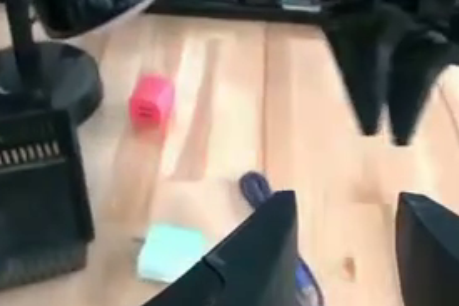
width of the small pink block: 4 centimetres
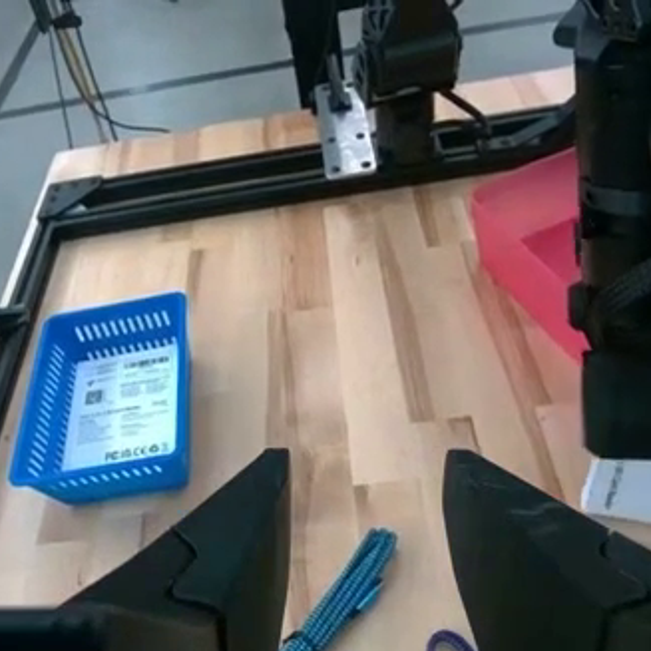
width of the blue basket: 12 centimetres
